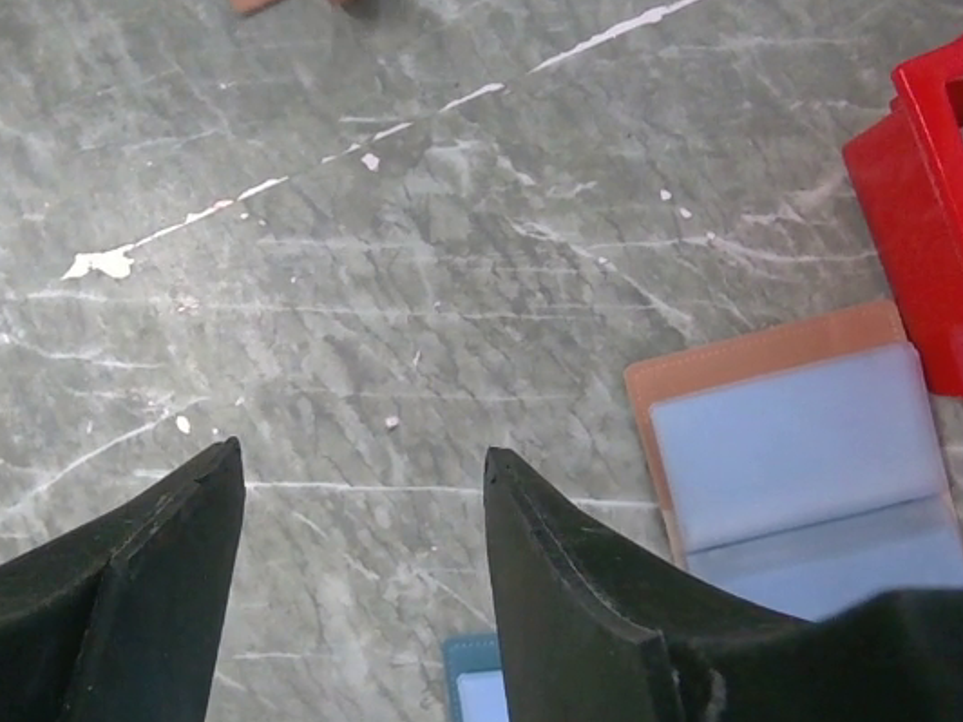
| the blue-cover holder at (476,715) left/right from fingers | 42 millimetres to the right |
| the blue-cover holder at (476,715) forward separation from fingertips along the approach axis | 16 millimetres |
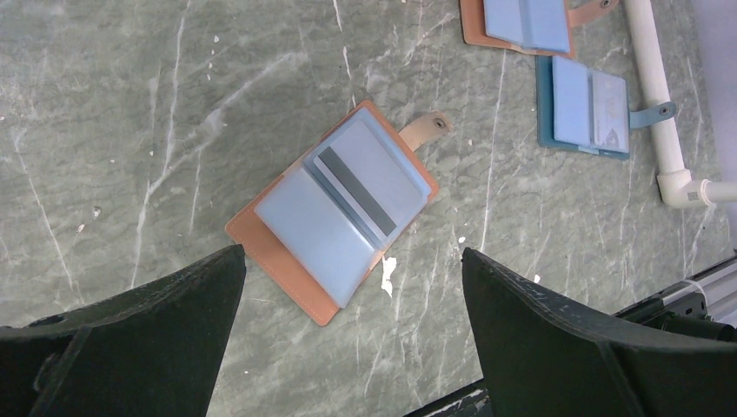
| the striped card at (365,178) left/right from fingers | 3 millimetres to the right |
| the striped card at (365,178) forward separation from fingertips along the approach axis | 129 millimetres |
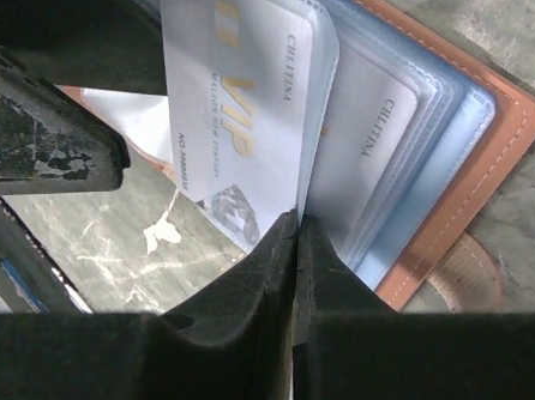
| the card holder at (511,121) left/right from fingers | 48 millimetres to the right |
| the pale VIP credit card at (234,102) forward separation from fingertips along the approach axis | 23 millimetres |
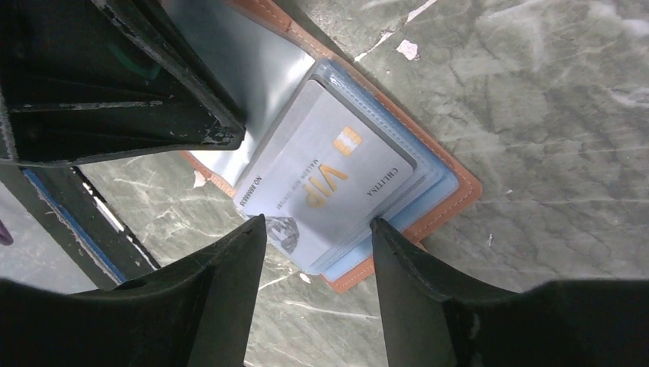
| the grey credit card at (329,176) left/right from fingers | 5 millimetres to the right |
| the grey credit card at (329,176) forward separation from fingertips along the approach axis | 12 millimetres |
